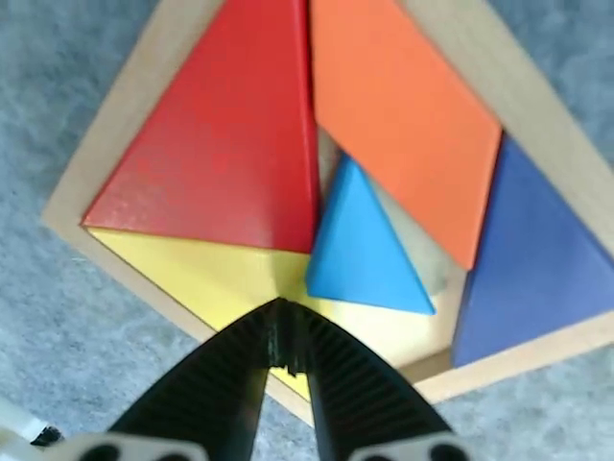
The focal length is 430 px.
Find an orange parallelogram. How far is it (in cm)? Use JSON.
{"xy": [403, 125], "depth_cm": 8.5}
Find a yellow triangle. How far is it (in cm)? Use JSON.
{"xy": [217, 287], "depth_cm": 12.4}
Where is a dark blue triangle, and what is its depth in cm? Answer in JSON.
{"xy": [536, 269], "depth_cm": 9.6}
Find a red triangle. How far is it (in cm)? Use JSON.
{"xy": [230, 153], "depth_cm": 9.7}
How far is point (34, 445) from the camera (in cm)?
21.3
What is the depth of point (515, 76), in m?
0.08
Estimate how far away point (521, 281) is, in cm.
9.9
